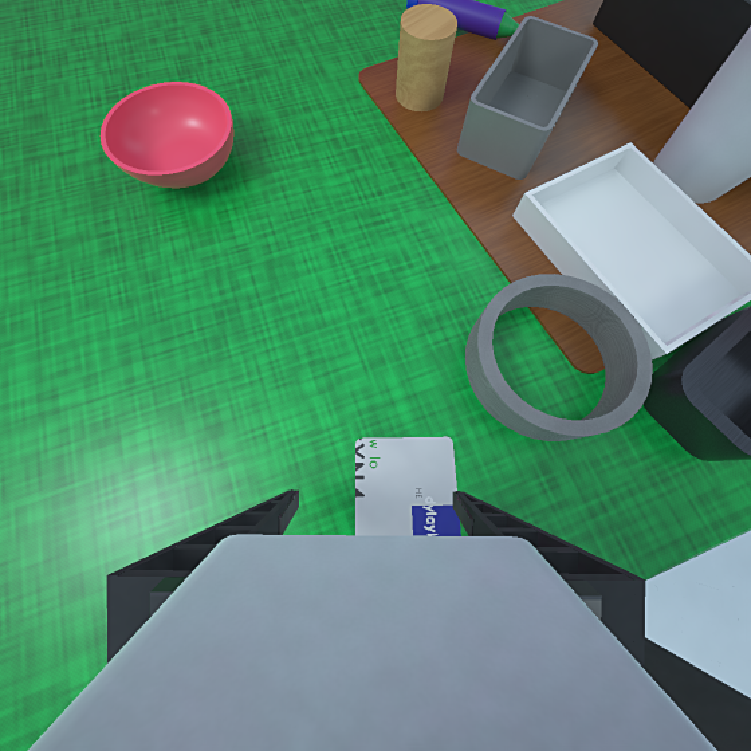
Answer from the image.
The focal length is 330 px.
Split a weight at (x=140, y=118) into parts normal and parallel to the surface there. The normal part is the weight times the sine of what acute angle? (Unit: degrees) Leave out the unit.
29
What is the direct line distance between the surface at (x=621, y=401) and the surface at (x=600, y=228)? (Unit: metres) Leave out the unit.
0.129
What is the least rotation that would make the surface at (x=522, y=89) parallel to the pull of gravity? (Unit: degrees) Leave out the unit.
90
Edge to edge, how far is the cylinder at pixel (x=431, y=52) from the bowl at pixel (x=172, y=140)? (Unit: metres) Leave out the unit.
0.126
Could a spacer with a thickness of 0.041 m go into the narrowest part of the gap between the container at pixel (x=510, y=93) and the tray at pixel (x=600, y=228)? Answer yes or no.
no
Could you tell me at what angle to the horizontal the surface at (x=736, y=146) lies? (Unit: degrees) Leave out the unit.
82
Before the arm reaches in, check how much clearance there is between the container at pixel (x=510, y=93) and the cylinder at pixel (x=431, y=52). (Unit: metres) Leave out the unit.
0.031
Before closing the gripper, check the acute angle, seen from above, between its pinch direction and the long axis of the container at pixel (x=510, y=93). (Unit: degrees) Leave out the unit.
61
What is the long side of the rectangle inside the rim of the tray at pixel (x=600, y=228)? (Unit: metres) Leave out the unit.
0.120
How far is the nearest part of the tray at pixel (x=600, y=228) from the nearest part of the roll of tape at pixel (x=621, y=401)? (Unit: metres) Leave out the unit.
0.005
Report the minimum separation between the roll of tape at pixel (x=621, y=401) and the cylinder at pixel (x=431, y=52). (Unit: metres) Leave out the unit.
0.172
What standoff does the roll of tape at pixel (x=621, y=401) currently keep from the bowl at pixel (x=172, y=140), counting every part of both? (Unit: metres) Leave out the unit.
0.194
